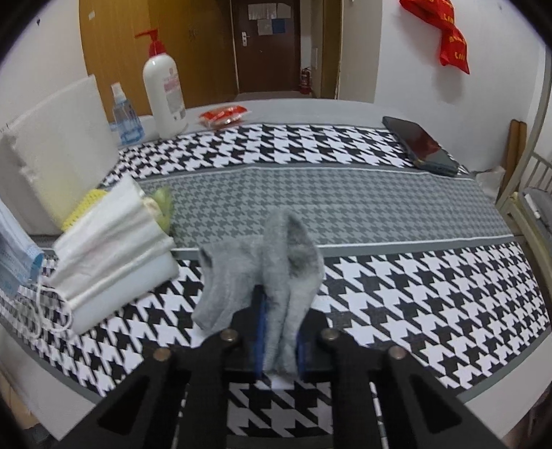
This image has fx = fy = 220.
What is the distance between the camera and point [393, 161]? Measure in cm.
Roughly 24.2 cm.
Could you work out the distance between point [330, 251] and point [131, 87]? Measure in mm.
Roughly 1591 mm.
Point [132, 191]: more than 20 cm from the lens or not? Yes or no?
No
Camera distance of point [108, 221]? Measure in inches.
Looks like 4.9 in.
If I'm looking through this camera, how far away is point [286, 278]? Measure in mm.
98 mm or so.
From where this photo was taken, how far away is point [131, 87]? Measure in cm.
The camera is 100.7 cm from point [131, 87].
